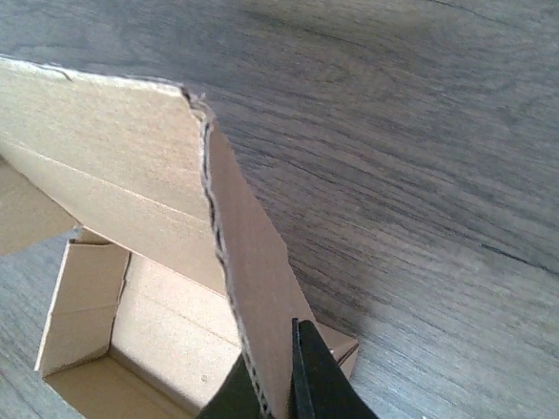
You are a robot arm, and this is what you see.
Under 400mm from the camera, the spot at pixel (494, 158)? Write 1 for yes and 0 for no.
1
Can you tell me which is farther away, the spot at pixel (40, 326) or the spot at pixel (344, 356)?
spot at pixel (40, 326)
Depth to the spot at pixel (390, 415), please. (Unit: millimeters)
210
